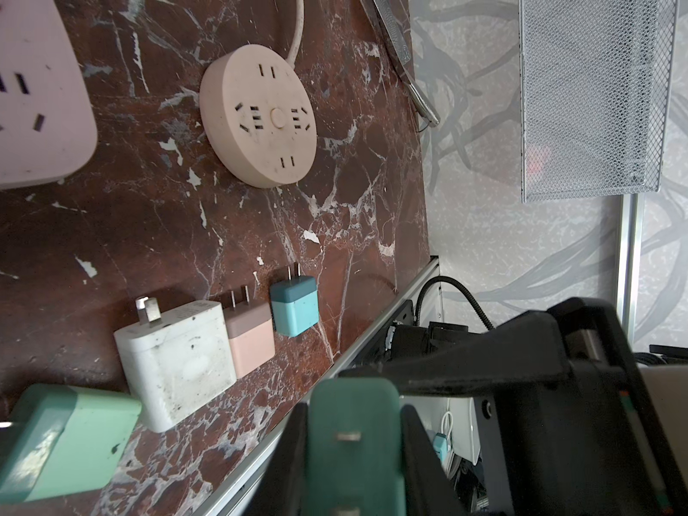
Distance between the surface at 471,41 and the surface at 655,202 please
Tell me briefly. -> My estimate is 44.1 cm.
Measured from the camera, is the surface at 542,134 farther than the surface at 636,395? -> yes
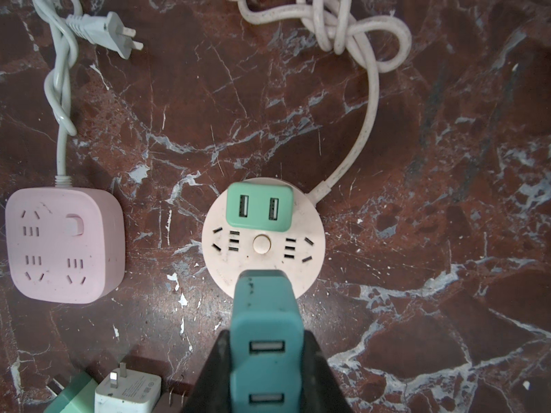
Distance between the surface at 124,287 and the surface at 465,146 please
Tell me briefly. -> My estimate is 33.5 cm.
